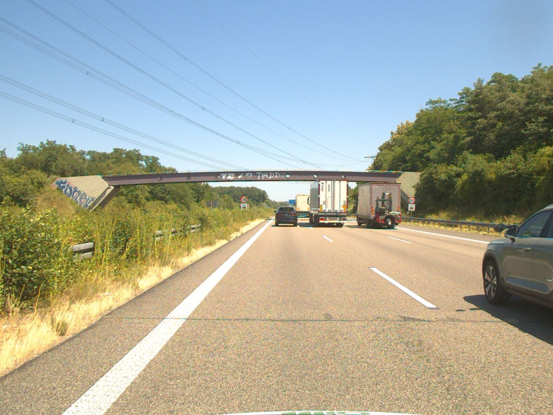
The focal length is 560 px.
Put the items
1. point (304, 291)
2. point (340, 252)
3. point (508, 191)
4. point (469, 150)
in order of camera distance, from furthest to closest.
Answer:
point (469, 150) > point (508, 191) > point (340, 252) > point (304, 291)

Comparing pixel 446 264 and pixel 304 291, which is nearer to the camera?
pixel 304 291

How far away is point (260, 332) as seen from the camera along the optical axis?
6.90m

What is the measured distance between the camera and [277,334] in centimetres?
684

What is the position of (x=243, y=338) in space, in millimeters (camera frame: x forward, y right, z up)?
(6636, -384, -1477)

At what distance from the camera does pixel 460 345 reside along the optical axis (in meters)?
6.30

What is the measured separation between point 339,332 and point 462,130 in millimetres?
71407

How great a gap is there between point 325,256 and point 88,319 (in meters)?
11.2

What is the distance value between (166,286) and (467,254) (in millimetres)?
11972

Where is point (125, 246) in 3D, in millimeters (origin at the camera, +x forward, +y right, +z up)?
(13447, -3589, -887)

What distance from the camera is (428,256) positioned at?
18.4 m

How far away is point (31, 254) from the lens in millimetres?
8226

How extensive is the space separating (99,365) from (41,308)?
10.2 feet

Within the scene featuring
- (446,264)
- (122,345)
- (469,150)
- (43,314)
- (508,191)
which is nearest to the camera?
(122,345)

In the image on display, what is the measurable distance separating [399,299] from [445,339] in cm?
288

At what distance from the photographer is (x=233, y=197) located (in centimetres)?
6279

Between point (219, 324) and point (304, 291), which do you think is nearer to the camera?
point (219, 324)

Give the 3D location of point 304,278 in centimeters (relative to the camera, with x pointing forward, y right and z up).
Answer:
(1235, 61, -149)

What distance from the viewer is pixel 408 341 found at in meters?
6.47

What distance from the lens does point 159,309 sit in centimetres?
847

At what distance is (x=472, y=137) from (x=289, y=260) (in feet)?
163

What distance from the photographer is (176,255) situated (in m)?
16.0

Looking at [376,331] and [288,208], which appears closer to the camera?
[376,331]
